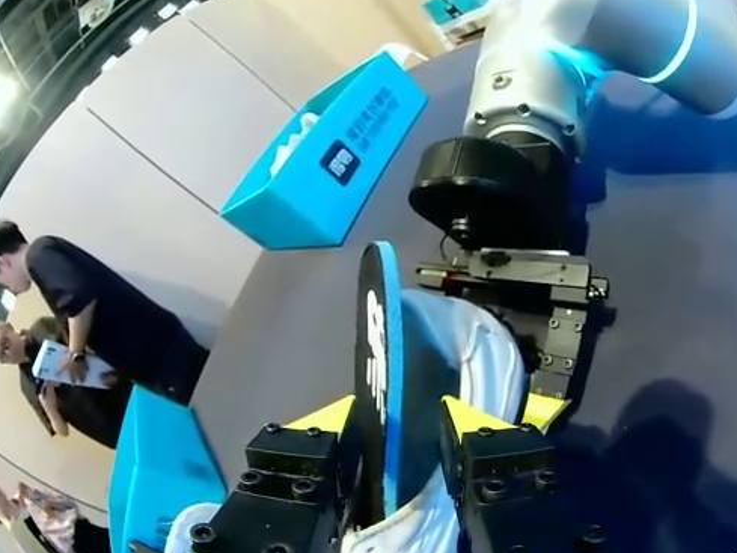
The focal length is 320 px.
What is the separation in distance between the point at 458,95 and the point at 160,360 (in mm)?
1080

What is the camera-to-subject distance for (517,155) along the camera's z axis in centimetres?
13.3

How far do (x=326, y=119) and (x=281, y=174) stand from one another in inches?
4.52

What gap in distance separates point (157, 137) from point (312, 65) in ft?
3.809

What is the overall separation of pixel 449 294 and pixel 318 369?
201 millimetres

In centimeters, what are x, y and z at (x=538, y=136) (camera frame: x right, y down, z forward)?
(10.7, -9.1, 16.9)

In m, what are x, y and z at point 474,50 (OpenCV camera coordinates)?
(0.237, -0.544, 0.591)

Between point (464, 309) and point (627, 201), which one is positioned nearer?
point (464, 309)

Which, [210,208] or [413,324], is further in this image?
[210,208]

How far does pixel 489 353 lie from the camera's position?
13.8 centimetres

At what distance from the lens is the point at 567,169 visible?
0.556 ft

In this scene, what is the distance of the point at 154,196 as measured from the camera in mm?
1235

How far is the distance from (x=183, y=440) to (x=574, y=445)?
0.555 meters

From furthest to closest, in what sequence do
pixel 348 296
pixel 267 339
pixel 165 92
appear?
1. pixel 165 92
2. pixel 267 339
3. pixel 348 296

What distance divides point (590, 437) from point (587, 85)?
0.876 ft

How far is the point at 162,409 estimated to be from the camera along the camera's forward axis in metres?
0.487

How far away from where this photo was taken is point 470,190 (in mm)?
136

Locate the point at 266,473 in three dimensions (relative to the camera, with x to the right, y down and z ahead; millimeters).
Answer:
(-30, 55, 74)

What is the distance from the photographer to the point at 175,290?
1.321m

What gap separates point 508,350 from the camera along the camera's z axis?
0.490 ft

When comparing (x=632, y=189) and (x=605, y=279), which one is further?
(x=632, y=189)

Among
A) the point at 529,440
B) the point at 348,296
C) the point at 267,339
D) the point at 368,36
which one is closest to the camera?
the point at 529,440

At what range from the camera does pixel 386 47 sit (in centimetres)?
140.9
